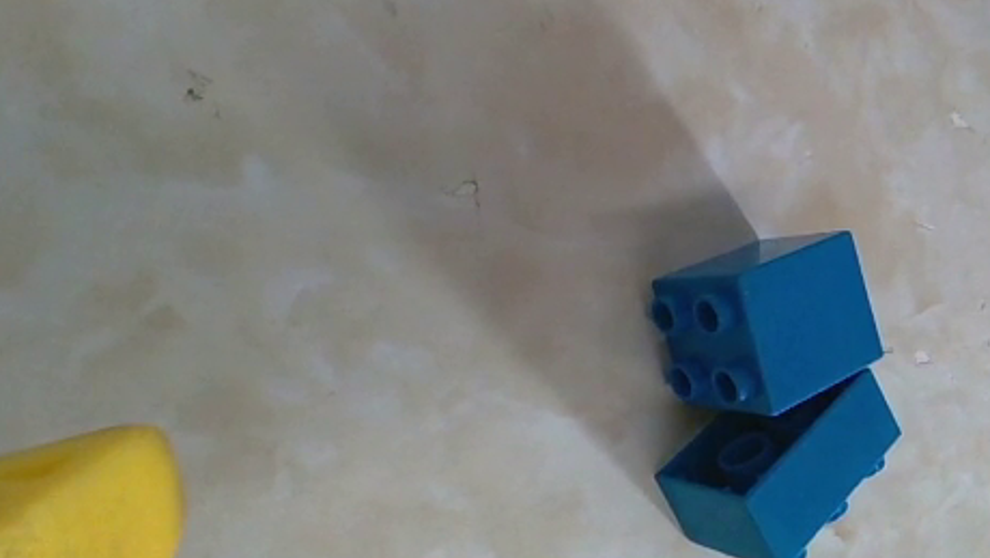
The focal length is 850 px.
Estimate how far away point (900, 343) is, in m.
0.250
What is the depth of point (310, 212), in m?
0.168
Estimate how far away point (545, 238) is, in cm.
19.4
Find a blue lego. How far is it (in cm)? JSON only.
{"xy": [754, 483], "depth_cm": 17.7}
